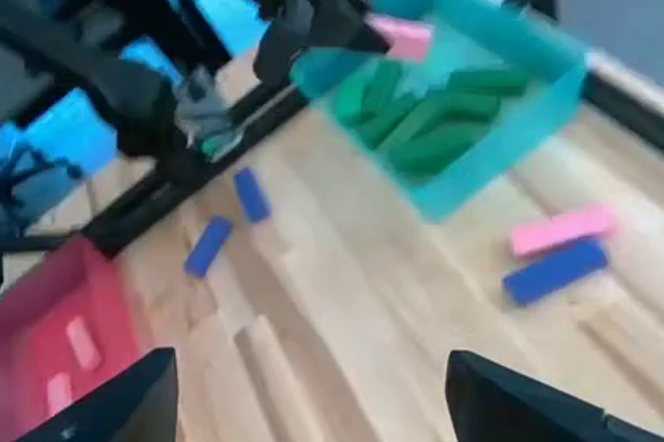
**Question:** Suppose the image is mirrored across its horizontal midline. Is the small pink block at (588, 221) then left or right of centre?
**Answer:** Right.

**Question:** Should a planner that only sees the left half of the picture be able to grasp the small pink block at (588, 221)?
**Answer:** No.

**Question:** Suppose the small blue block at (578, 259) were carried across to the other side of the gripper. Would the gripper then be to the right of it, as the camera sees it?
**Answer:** Yes.

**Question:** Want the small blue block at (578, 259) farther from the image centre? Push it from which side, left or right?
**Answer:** Left.

